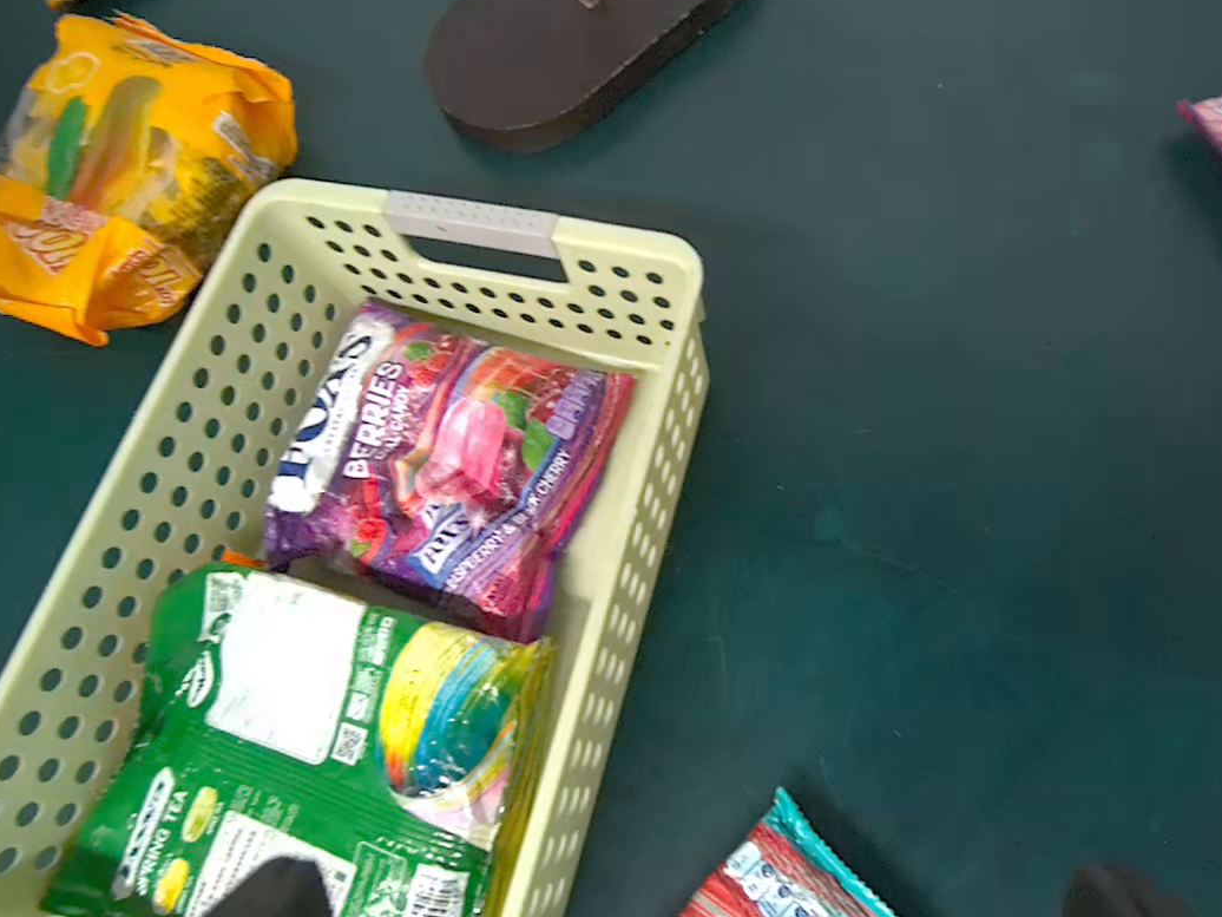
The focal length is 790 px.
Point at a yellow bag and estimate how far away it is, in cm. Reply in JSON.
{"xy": [148, 136], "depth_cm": 41.9}
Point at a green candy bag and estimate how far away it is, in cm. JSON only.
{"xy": [336, 721], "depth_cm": 30.0}
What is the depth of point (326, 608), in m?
0.310
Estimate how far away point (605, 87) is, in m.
0.442
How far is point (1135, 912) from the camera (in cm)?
8.2
